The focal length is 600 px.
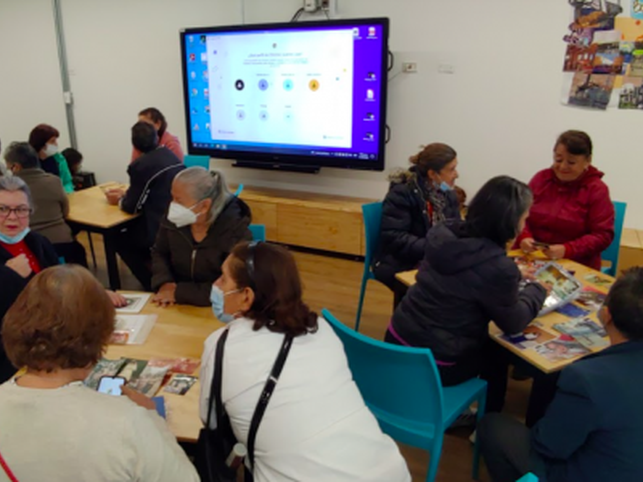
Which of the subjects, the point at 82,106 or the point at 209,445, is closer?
the point at 209,445

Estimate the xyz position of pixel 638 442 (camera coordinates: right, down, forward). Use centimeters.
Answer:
(93, 59, 181)

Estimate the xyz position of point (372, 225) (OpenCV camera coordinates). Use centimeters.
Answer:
(32, -10, 383)

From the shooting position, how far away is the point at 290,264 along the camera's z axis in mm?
1778

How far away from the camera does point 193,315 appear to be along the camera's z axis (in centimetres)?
257

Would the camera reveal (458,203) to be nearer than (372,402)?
No

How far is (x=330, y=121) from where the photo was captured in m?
5.24

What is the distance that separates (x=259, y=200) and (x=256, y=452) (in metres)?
4.12

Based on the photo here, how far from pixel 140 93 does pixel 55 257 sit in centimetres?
375

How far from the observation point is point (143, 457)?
140 centimetres

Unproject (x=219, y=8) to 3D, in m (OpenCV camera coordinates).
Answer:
(-0.96, -2.19, 5.59)

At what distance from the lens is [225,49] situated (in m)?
5.41

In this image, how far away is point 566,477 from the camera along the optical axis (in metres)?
1.95

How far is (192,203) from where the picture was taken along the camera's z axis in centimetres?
285

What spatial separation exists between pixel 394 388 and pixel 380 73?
3305 mm

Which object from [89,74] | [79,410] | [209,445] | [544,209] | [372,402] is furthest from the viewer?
[89,74]

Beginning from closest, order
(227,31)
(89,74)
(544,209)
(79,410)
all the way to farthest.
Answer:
(79,410), (544,209), (227,31), (89,74)

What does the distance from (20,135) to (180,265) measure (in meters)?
5.35

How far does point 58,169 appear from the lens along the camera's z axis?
501cm

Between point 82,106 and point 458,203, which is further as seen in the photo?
point 82,106

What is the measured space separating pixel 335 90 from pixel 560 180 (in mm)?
2268

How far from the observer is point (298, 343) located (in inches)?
65.8

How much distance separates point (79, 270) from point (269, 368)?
0.58 metres
